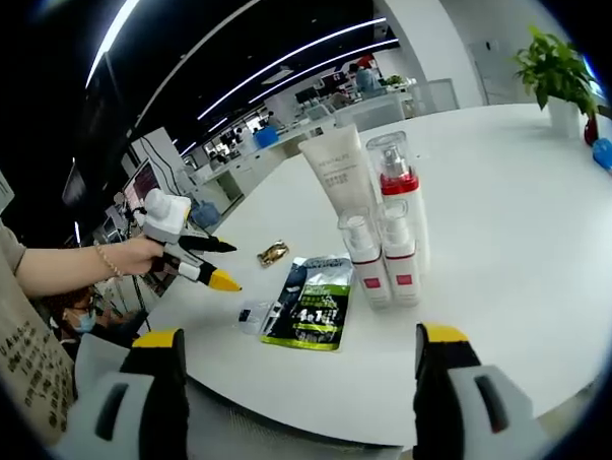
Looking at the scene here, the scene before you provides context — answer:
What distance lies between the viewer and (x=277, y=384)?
19.2 centimetres

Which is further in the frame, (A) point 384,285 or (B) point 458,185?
(B) point 458,185

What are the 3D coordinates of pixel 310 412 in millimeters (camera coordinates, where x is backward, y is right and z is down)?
(-150, 6, 177)

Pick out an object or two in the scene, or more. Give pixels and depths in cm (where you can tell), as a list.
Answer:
- clear pump bottle [395, 188]
- round white table [505, 235]
- flat green pouch [311, 304]: 27.1 cm
- white tube [334, 174]: 20.1 cm

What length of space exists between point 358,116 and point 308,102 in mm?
4205

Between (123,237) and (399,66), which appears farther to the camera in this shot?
(399,66)

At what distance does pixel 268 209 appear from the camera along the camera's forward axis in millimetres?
660

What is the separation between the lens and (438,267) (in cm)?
22.3

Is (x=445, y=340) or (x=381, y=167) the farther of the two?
(x=381, y=167)

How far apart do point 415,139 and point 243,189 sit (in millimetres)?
2813

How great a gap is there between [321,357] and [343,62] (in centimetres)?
597.3

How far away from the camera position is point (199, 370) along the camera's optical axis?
0.24 m

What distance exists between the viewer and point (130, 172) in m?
3.27

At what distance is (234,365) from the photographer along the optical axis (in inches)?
9.25

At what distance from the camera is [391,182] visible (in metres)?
0.18

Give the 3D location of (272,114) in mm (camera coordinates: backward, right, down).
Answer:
(-4933, -849, -3020)

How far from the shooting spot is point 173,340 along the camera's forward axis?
77 mm

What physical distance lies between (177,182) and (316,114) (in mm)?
2760
